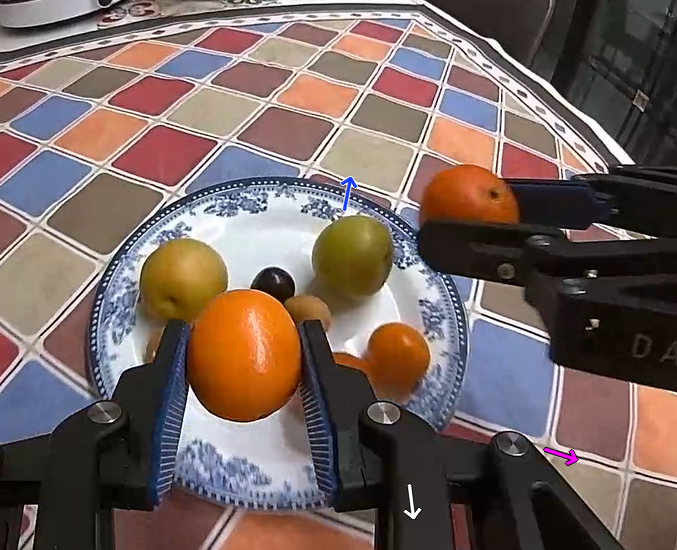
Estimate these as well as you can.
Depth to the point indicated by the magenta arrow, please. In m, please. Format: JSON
{"answer_m": 0.226}
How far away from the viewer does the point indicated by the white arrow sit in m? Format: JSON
{"answer_m": 0.059}
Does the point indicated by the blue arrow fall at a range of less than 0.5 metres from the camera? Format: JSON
{"answer": true}
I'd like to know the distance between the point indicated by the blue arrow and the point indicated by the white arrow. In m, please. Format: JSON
{"answer_m": 0.303}
